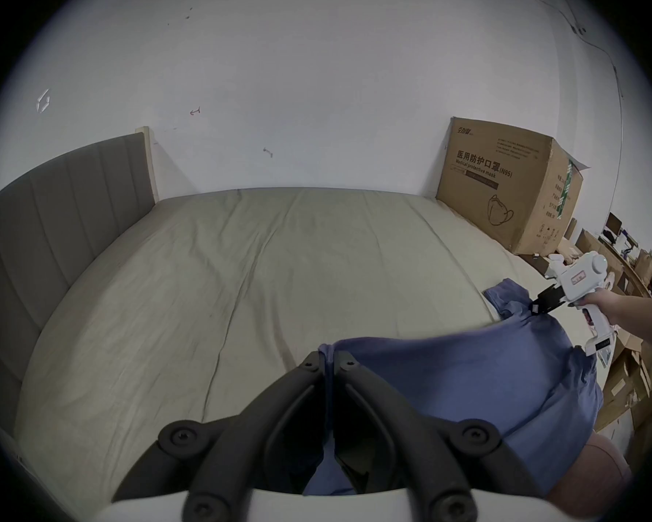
Am I right that the point at (425, 340) is closer to the camera than the point at (172, 357), or not? (yes/no)
No
how far away is the point at (478, 266) from the camera in this shot
Report lengths in metres.
The camera is 0.482 m from the point at (478, 266).
Estimate how far from the lens the point at (176, 287) is. Report lengths in metres.
That's 0.333 m.
